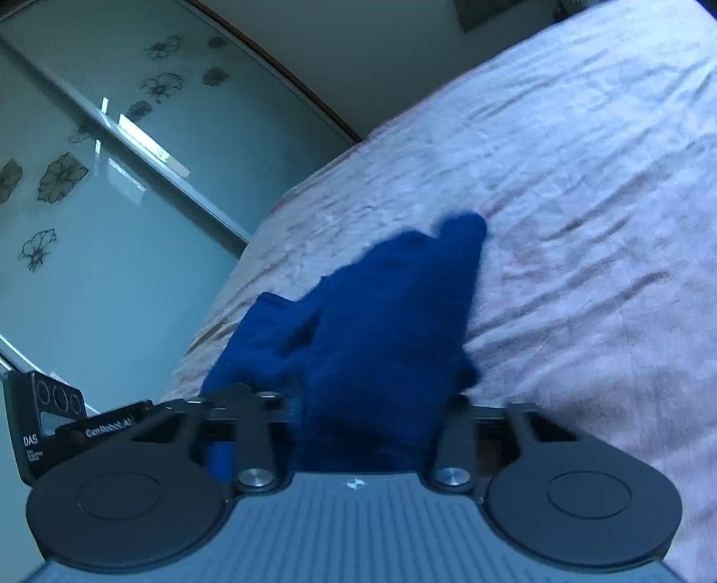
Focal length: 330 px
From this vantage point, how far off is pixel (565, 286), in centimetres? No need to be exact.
12 centimetres

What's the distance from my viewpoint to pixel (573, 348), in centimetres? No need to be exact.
10 centimetres

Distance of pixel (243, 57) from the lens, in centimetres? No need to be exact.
112 centimetres

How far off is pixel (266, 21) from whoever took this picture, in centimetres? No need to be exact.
104 centimetres

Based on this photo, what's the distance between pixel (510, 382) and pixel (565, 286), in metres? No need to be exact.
0.05 metres

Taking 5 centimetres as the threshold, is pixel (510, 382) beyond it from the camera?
Yes

